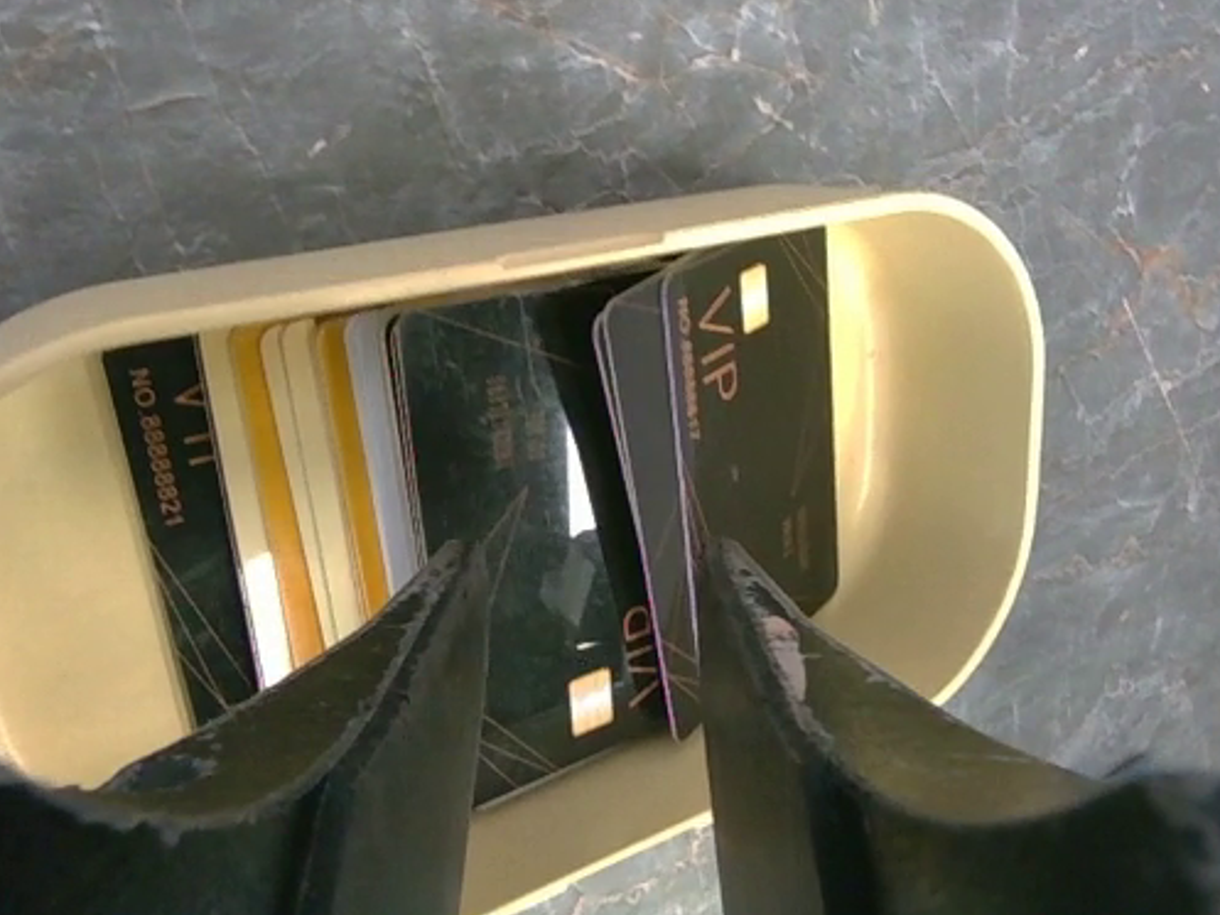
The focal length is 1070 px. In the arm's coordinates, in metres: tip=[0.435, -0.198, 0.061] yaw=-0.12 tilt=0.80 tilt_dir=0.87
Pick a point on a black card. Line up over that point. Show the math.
Black card: pixel (487, 428)
Spot straight below the gripper: (513, 511)
Gap right in the picture ≈ -0.004 m
Gap up in the picture ≈ 0.015 m
Picture right, in the arm's axes = (cos(yaw), sin(yaw)) = (cos(-0.12), sin(-0.12)) = (0.993, -0.120)
Picture up, in the arm's axes = (-sin(yaw), cos(yaw)) = (0.120, 0.993)
Move = gap right × picture right + gap up × picture up = -0.004 × (0.993, -0.120) + 0.015 × (0.120, 0.993) = (-0.002, 0.015) m
Target = tip + move = (0.435, -0.198) + (-0.002, 0.015) = (0.433, -0.183) m
Distance to move = √((-0.002)² + 0.015²) = 0.015 m
Lined up before the move (within 0.02 m)? 0.015 < 0.02, so yes
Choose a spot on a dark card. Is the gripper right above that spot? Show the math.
Dark card: pixel (153, 371)
Spot straight below the gripper: (513, 511)
Gap right in the picture ≈ -0.049 m
Gap up in the picture ≈ 0.025 m
Picture right, in the arm's axes = (cos(yaw), sin(yaw)) = (cos(-0.12), sin(-0.12)) = (0.993, -0.120)
Picture up, in the arm's axes = (-sin(yaw), cos(yaw)) = (0.120, 0.993)
Move = gap right × picture right + gap up × picture up = -0.049 × (0.993, -0.120) + 0.025 × (0.120, 0.993) = (-0.046, 0.031) m
Target = tip + move = (0.435, -0.198) + (-0.046, 0.031) = (0.389, -0.167) m
Distance to move = √((-0.046)² + 0.031²) = 0.055 m
Lined up (within 0.02 m)? 0.055 ≥ 0.02, so no
